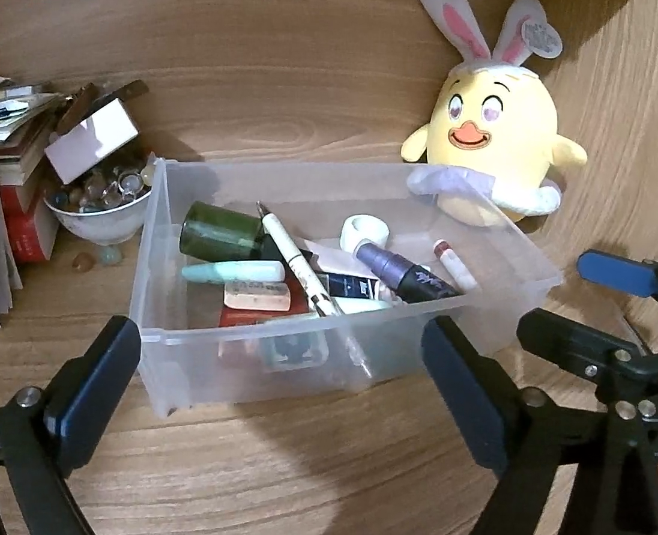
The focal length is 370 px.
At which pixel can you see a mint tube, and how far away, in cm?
(233, 273), 23.3 cm

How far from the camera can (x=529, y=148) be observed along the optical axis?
1.000 feet

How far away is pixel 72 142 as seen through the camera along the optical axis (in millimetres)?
212

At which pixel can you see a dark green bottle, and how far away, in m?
(221, 239), 0.246 m

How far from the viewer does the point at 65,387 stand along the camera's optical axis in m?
0.062

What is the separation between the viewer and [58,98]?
21.0 centimetres

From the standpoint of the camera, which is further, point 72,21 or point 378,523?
point 72,21

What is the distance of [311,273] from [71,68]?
27.4cm

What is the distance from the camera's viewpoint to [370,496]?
0.170 m

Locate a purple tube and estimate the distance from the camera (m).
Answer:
[401,275], 0.249 m

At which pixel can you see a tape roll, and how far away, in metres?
(362,233), 0.307 metres

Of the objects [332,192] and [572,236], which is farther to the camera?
[572,236]

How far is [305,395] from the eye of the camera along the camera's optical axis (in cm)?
21.5

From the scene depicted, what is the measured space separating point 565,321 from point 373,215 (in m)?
0.233

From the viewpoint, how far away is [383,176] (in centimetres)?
31.1

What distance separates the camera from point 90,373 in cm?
6.9

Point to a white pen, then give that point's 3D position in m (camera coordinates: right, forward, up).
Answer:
(293, 263), at (-0.024, 0.247, 0.003)

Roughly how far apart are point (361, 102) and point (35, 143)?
32.7cm

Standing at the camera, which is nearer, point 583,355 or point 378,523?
point 583,355

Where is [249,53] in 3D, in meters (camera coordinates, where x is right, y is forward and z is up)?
(-0.070, 0.295, 0.198)

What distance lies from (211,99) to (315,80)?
108mm

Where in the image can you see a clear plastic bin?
[221,371]

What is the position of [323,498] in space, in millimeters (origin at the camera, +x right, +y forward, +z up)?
(1, 167, -122)
